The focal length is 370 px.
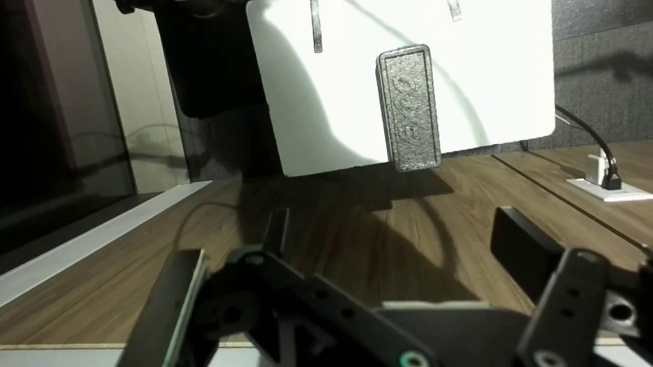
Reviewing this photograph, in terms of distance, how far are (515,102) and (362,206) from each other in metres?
0.460

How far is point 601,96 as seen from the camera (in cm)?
102.9

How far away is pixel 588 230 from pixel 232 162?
40.97 inches

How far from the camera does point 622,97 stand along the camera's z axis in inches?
40.23

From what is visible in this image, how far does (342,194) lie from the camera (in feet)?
3.026

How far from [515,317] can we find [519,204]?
68.1 cm

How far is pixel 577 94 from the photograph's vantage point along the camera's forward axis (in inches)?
40.82

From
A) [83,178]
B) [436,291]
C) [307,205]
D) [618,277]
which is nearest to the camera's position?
[618,277]

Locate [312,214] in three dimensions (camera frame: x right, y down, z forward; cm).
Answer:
(-2.9, 6.7, 81.6)

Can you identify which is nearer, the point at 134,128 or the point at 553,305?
the point at 553,305

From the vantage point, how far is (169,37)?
47.8 centimetres

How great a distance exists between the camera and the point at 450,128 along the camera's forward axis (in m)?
0.405

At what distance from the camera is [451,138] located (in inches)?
16.05

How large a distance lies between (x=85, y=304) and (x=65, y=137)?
2.627 feet

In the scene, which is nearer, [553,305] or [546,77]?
[553,305]

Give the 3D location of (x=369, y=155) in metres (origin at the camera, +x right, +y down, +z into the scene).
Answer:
(0.050, -0.033, 0.427)

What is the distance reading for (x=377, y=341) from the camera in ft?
0.240

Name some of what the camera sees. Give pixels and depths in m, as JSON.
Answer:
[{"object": "eraser", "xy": [411, 110], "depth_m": 0.407}, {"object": "wall outlet", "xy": [627, 194], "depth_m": 0.669}]
